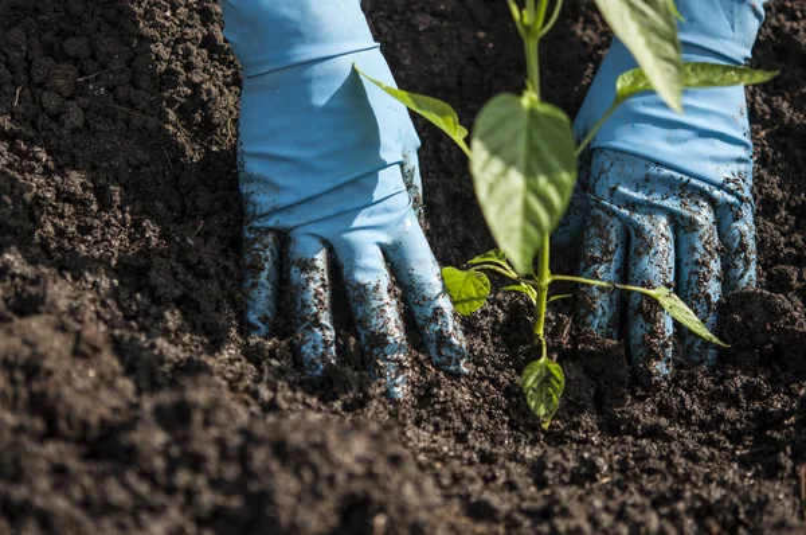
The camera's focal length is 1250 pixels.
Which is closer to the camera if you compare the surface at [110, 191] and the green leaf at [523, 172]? green leaf at [523, 172]
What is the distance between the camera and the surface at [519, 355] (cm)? 74
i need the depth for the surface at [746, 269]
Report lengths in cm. 77
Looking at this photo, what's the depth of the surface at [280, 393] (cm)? 66
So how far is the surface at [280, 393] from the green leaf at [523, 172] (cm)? 19
